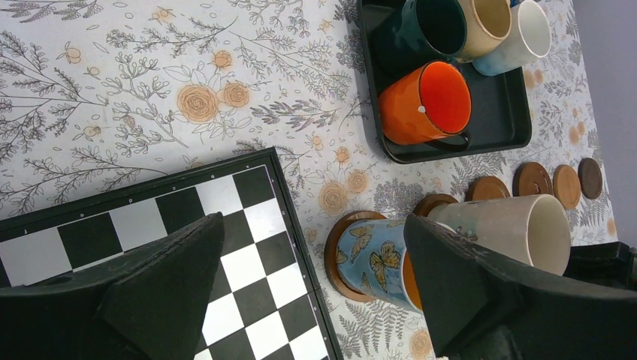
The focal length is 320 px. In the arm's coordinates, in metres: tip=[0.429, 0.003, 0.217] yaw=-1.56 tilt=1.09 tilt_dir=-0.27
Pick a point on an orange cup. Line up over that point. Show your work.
Orange cup: pixel (423, 125)
Going straight down, the gripper lands at: (225, 228)
Offset right in the picture ≈ 0.201 m
Offset up in the picture ≈ 0.117 m
Picture right, in the arm's axes = (cos(yaw), sin(yaw)) = (cos(-1.56), sin(-1.56)) = (0.011, -1.000)
Picture up, in the arm's axes = (-sin(yaw), cos(yaw)) = (1.000, 0.011)
Move = offset right * picture right + offset up * picture up = 0.201 * (0.011, -1.000) + 0.117 * (1.000, 0.011) = (0.119, -0.200) m
New position = tip + move = (0.429, 0.003) + (0.119, -0.200) = (0.548, -0.197) m
Distance to move = sqrt(0.119^2 + (-0.200)^2) = 0.233 m
Lined up before moving (within 0.02 m)? 0.233 >= 0.02, so no
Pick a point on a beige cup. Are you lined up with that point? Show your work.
Beige cup: pixel (518, 225)
Going straight down, the gripper lands at: (225, 228)
Offset right in the picture ≈ 0.258 m
Offset up in the picture ≈ 0.002 m
Picture right, in the arm's axes = (cos(yaw), sin(yaw)) = (cos(-1.56), sin(-1.56)) = (0.011, -1.000)
Picture up, in the arm's axes = (-sin(yaw), cos(yaw)) = (1.000, 0.011)
Move = offset right * picture right + offset up * picture up = 0.258 * (0.011, -1.000) + 0.002 * (1.000, 0.011) = (0.005, -0.258) m
New position = tip + move = (0.429, 0.003) + (0.005, -0.258) = (0.434, -0.255) m
Distance to move = sqrt(0.005^2 + (-0.258)^2) = 0.258 m
Lined up (within 0.02 m)? 0.258 >= 0.02, so no
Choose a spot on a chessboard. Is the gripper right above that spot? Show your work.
Chessboard: pixel (266, 322)
Going straight down, the gripper lands at: (225, 228)
Offset right in the picture ≈ 0.040 m
Offset up in the picture ≈ -0.091 m
Picture right, in the arm's axes = (cos(yaw), sin(yaw)) = (cos(-1.56), sin(-1.56)) = (0.011, -1.000)
Picture up, in the arm's axes = (-sin(yaw), cos(yaw)) = (1.000, 0.011)
Move = offset right * picture right + offset up * picture up = 0.040 * (0.011, -1.000) + (-0.091) * (1.000, 0.011) = (-0.091, -0.041) m
New position = tip + move = (0.429, 0.003) + (-0.091, -0.041) = (0.338, -0.038) m
Distance to move = sqrt((-0.091)^2 + (-0.041)^2) = 0.100 m
Lined up (within 0.02 m)? 0.100 >= 0.02, so no
